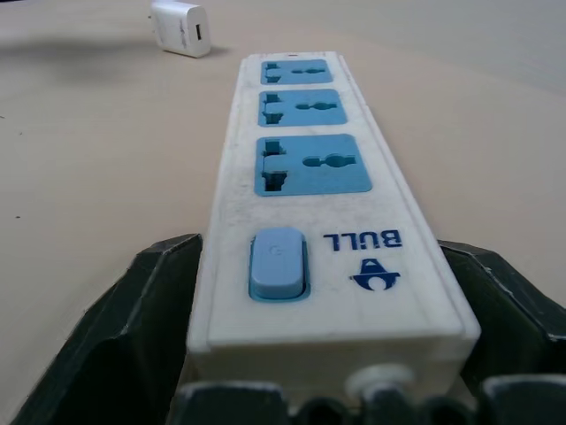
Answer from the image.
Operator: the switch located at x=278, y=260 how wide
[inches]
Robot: approximately 0.4 inches
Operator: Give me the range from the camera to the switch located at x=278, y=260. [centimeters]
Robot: approximately 7.0 centimeters
